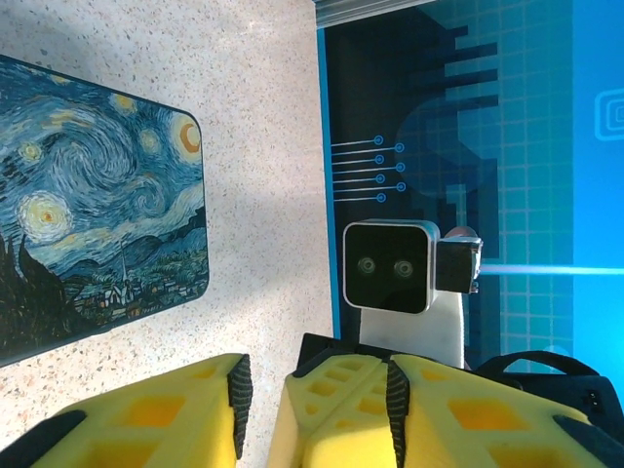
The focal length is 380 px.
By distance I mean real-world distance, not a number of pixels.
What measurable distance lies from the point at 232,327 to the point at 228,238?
0.328 feet

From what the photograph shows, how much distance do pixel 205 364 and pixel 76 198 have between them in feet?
0.473

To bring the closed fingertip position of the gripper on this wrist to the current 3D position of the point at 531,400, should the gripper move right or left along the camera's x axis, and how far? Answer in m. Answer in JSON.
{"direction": "right", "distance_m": 0.038}

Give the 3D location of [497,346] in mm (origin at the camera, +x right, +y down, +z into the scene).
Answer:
(335, 204, 679)

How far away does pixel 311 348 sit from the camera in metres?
0.189

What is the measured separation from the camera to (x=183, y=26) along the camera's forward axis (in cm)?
36.5

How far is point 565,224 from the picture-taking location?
2.037 ft

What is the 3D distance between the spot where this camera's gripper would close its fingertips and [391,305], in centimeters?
9.1

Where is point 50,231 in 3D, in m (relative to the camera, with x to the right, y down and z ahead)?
(-0.120, -0.001, 0.172)

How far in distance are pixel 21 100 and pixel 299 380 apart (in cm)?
16.5

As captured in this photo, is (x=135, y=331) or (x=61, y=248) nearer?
(x=61, y=248)

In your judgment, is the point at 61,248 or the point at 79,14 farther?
the point at 79,14

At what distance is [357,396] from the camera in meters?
0.124

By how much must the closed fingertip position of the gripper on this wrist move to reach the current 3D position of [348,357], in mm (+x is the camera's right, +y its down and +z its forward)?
(14, 17, 64)

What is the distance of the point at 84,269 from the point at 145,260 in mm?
39

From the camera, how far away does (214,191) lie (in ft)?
1.325

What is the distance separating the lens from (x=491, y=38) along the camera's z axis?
0.638m

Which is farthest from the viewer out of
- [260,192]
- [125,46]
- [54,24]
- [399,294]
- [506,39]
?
[506,39]

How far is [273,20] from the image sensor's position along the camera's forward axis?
0.534m

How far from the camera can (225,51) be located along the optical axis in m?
0.427

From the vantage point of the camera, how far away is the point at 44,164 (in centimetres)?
17.0

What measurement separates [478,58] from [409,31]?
0.439 ft

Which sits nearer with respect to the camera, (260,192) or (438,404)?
(438,404)

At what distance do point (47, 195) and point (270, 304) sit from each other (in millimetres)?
362

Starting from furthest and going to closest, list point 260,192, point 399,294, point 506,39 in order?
1. point 506,39
2. point 260,192
3. point 399,294

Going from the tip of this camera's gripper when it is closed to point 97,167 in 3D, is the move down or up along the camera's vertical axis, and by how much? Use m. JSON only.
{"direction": "up", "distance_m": 0.068}

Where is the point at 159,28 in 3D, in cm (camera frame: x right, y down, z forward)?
(-13.6, -18.3, 33.6)
